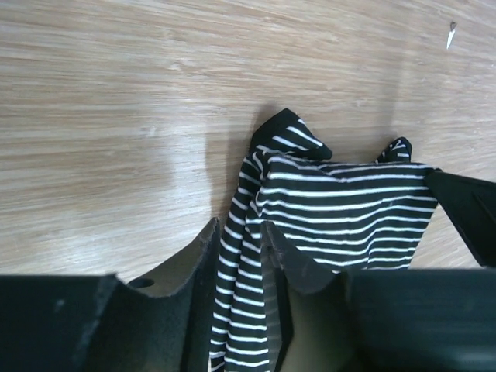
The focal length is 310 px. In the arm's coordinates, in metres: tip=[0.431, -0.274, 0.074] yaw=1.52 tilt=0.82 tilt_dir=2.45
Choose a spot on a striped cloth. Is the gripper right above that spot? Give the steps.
Striped cloth: at (357, 216)
Spot straight below the gripper: (193, 197)
Error right in the picture ≈ 0.118 m
Error up in the picture ≈ -0.025 m
Picture right, in the arm's axes = (cos(yaw), sin(yaw)) = (cos(1.52), sin(1.52)) = (0.051, 0.999)
Picture up, in the arm's axes = (-sin(yaw), cos(yaw)) = (-0.999, 0.051)
Move = error right × picture right + error up × picture up = 0.118 × (0.051, 0.999) + (-0.025) × (-0.999, 0.051) = (0.031, 0.117) m
Goal = tip + move = (0.431, -0.274) + (0.031, 0.117) = (0.462, -0.157) m
Distance to move = √(0.031² + 0.117²) = 0.121 m
Lined up (within 0.02 m)? 0.121 ≥ 0.02, so no
